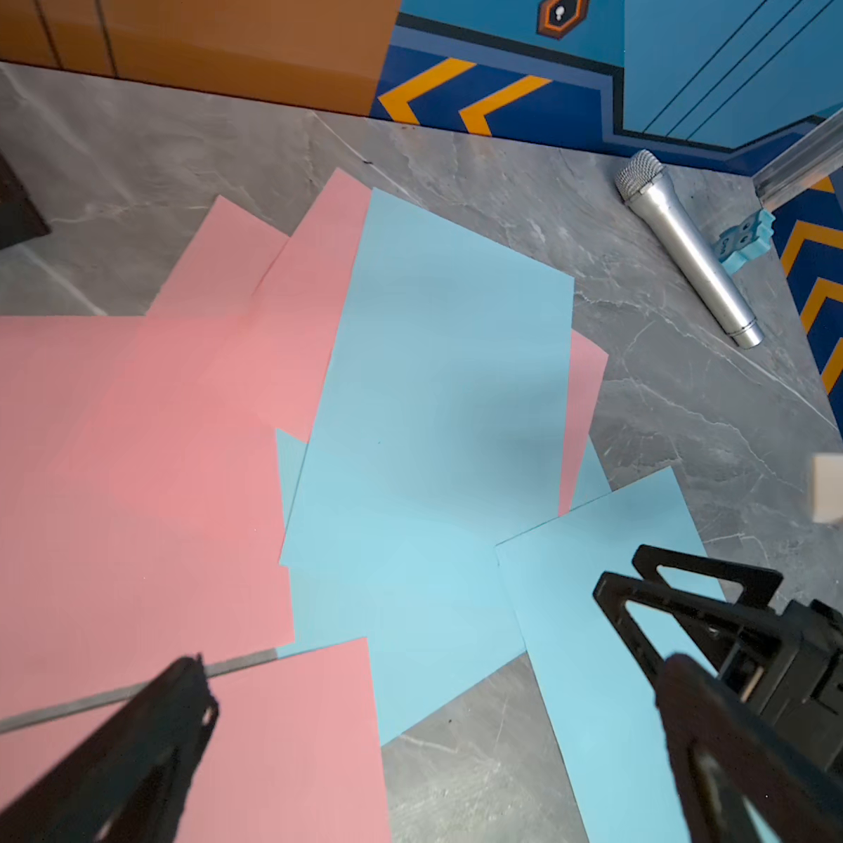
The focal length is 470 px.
the pink paper at (289, 780) vertical alignment error from the gripper axis, hand camera - down 21.9 centimeters
TCP approach distance the pink paper at (289, 780) - 9.6 centimeters
lateral correction for the pink paper at (289, 780) - left 8.7 centimeters
the light blue paper at (434, 454) distance (gripper tips) - 27.1 centimeters
